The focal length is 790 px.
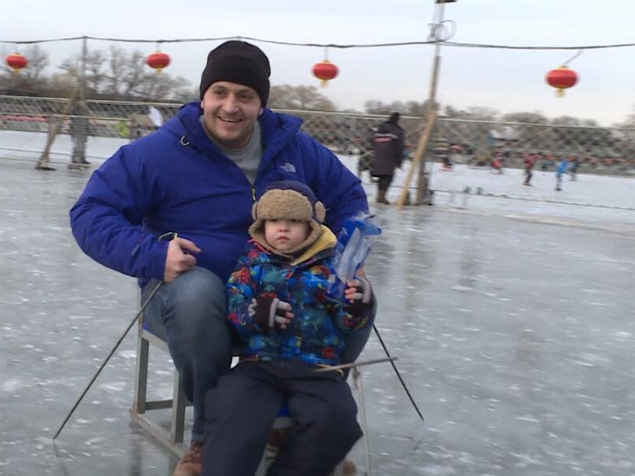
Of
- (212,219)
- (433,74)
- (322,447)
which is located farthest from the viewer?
(433,74)

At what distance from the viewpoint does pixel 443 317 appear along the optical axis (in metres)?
4.12

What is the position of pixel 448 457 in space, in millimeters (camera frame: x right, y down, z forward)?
(381, 640, 2312)

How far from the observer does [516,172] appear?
1191cm

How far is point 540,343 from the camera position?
376 centimetres

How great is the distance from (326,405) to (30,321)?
210 centimetres

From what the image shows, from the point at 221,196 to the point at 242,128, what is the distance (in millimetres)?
193

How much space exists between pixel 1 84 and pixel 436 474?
23542 millimetres

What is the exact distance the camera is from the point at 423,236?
24.4 feet

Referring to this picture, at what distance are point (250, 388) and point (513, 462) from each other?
93cm

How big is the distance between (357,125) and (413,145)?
1089mm

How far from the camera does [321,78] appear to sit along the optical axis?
1246cm

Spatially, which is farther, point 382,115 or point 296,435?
point 382,115

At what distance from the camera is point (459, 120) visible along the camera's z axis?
10853 mm

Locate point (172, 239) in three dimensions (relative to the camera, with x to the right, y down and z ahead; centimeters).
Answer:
(-37, 0, 202)

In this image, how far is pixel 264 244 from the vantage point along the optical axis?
77.2 inches

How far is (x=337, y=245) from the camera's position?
1971 millimetres

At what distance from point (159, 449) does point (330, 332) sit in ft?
2.21

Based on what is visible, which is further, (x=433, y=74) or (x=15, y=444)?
(x=433, y=74)

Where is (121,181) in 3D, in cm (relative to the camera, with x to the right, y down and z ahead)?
(-51, -15, 203)

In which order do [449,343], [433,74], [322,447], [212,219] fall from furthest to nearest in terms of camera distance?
[433,74] → [449,343] → [212,219] → [322,447]

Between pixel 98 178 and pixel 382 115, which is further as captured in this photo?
pixel 382 115

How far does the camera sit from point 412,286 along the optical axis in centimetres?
490
